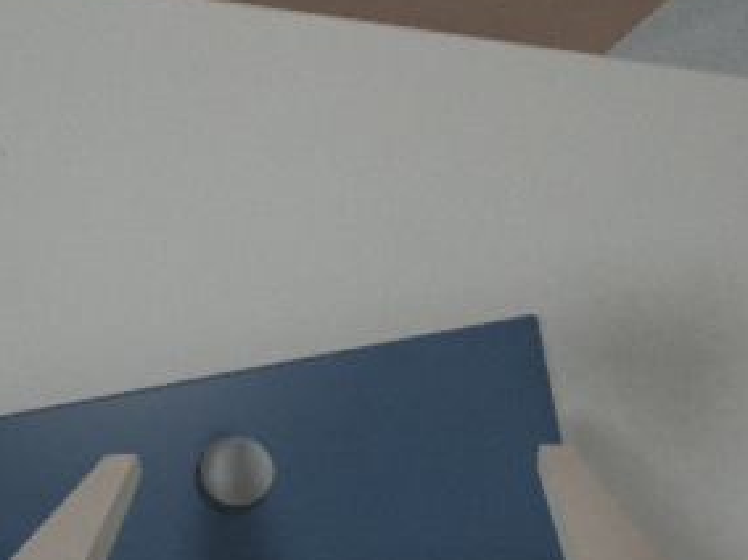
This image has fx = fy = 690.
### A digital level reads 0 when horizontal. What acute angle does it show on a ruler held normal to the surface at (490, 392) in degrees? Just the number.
90

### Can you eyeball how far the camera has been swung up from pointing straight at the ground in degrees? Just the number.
6

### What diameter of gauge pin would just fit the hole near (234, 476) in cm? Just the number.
2

